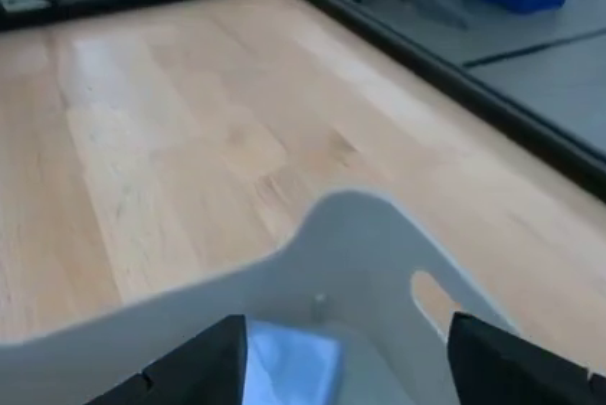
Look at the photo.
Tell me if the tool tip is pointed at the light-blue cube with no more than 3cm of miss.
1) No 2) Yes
1) No
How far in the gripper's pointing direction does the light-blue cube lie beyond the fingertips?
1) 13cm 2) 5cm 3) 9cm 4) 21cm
2) 5cm
